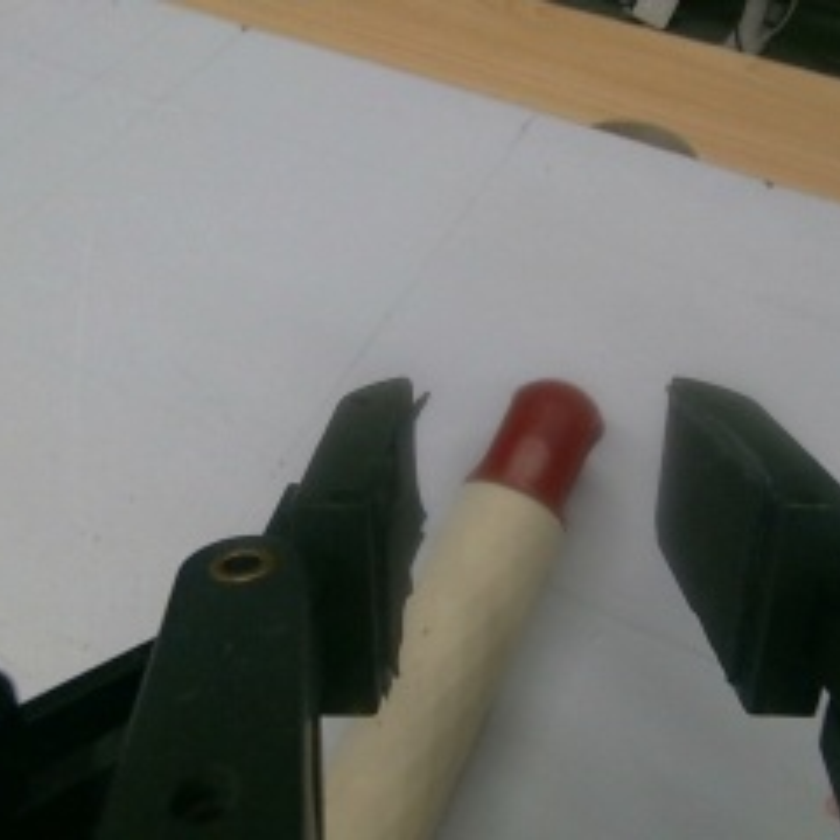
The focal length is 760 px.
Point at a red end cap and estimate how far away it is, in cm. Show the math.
Pixel: (547, 432)
Endpoints: (504, 423), (583, 461)
Span in pixels = sqrt((583 - 504)^2 + (461 - 423)^2) = 88 px
Real span: about 1.8 cm
Depth = focal length * real span / span in pixels = 760 * 1.8 / 88 = 15.5 cm
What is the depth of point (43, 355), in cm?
20.2
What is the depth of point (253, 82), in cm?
26.6
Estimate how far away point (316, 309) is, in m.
0.210
